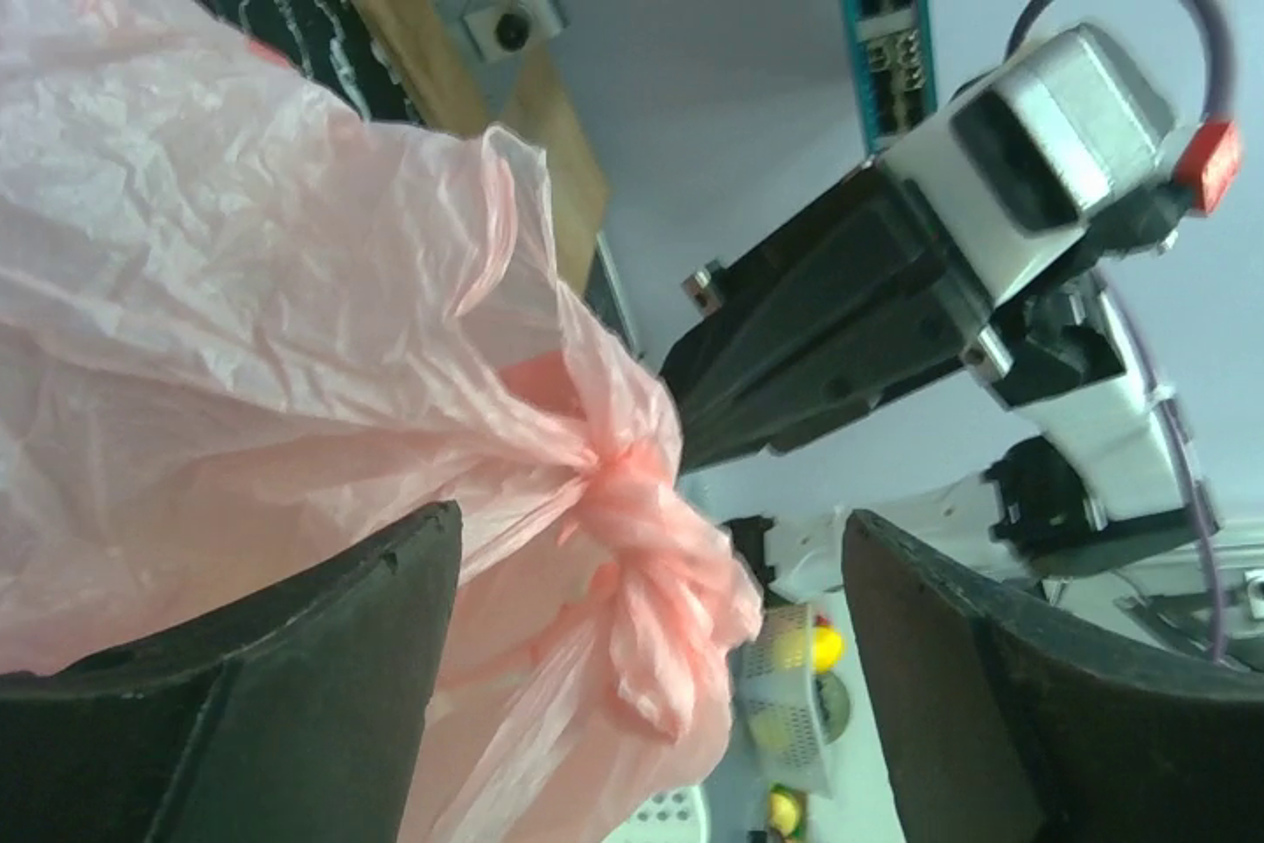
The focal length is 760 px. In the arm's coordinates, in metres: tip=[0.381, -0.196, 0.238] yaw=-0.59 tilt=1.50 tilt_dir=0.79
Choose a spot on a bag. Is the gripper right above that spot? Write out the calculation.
Bag: at (265, 343)
Where the gripper would land: (497, 538)
Error right in the picture ~ -0.049 m
Error up in the picture ~ 0.024 m
Picture right, in the arm's axes = (cos(yaw), sin(yaw)) = (cos(-0.59), sin(-0.59)) = (0.831, -0.556)
Picture up, in the arm's axes = (-sin(yaw), cos(yaw)) = (0.556, 0.831)
Move = error right * picture right + error up * picture up = -0.049 * (0.831, -0.556) + 0.024 * (0.556, 0.831) = (-0.027, 0.047) m
Target = tip + move = (0.381, -0.196) + (-0.027, 0.047) = (0.354, -0.149) m
Length of the move = sqrt((-0.027)**2 + 0.047**2) = 0.054 m
Lined up (within 0.02 m)? 0.054 >= 0.02, so no
